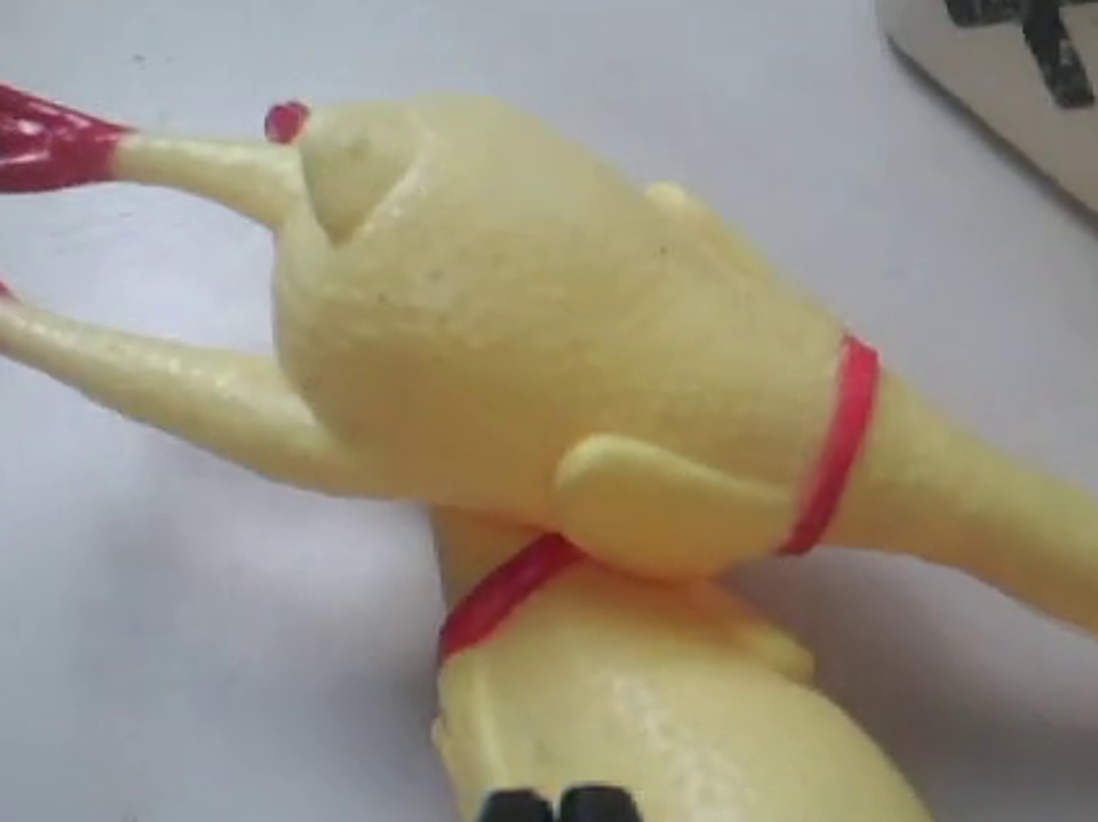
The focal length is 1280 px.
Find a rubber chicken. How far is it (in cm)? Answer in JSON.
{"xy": [528, 335], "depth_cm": 23.2}
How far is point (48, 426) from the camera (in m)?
0.355
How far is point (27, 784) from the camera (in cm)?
31.1
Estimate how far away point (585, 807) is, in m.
0.110
